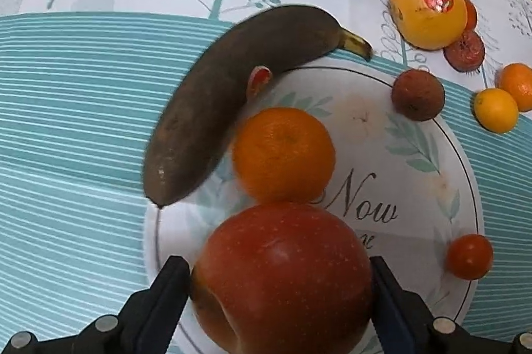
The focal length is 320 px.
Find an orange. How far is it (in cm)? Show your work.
Position in the image: (282, 147)
Edge pixels: (232, 155), (335, 155)
Size in pixels = 335 - 232 = 103 px
Physical size ≈ 4.5 cm
Distance = focal length × physical size / size in pixels = 320 × 4.5 / 103 = 14.0 cm
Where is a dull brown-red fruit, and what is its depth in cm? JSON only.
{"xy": [416, 94], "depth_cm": 15.8}
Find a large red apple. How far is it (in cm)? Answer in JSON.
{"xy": [282, 291], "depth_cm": 8.4}
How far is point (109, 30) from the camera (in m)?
0.163
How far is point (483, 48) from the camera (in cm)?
17.3
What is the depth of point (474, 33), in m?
0.172
